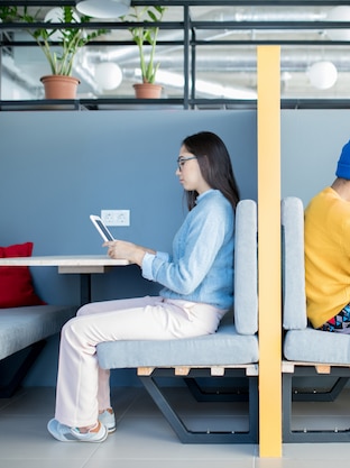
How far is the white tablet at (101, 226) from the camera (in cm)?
267.0
